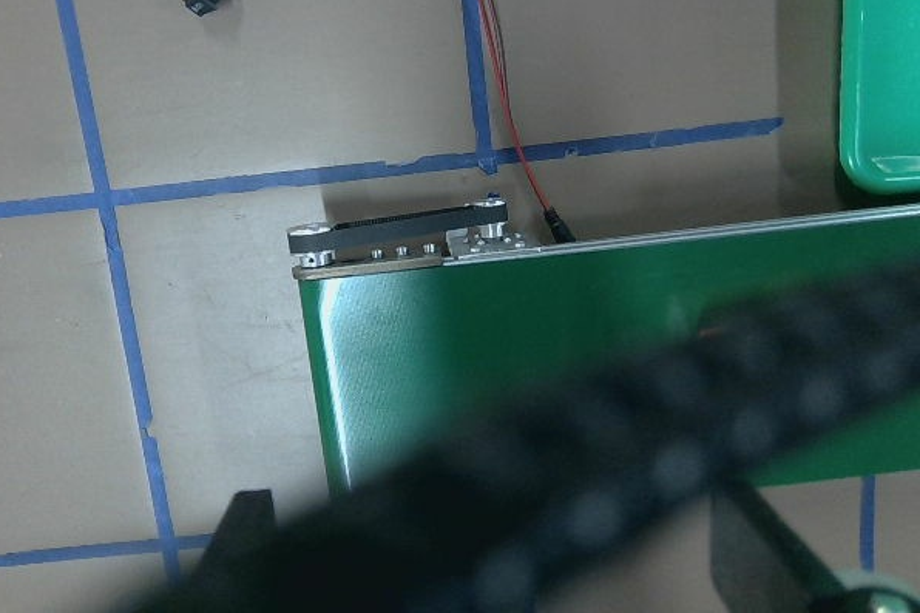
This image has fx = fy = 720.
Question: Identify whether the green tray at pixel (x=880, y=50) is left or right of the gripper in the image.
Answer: right

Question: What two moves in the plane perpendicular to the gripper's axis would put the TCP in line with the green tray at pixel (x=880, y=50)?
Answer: right 25.7 cm; up 14.4 cm

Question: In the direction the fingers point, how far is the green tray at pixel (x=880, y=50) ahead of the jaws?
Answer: around 29.1 cm

